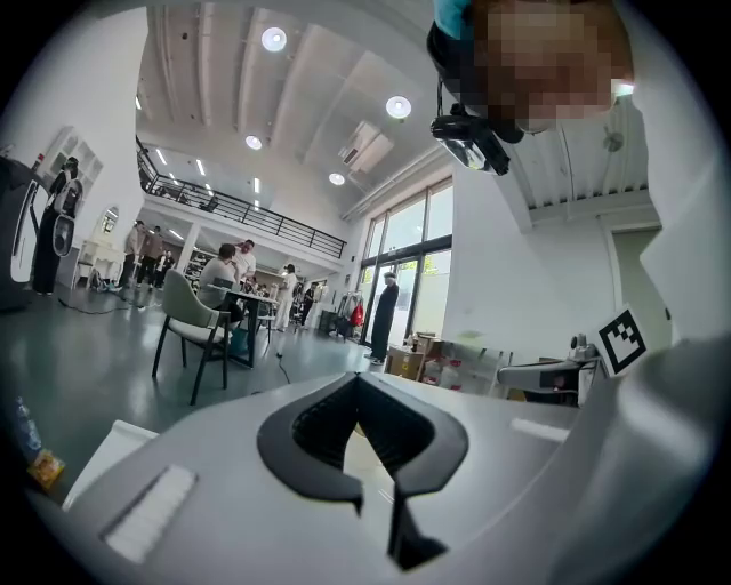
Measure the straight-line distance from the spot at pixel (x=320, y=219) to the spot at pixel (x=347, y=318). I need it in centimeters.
About 427.6 cm.
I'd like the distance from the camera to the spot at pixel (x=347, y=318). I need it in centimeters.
About 493.0 cm.
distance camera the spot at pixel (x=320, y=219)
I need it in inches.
About 262.7 in.
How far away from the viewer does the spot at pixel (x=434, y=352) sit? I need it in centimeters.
About 235.2 cm.
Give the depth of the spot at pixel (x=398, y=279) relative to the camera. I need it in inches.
About 173.1 in.
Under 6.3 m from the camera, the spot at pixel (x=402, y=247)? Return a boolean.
True
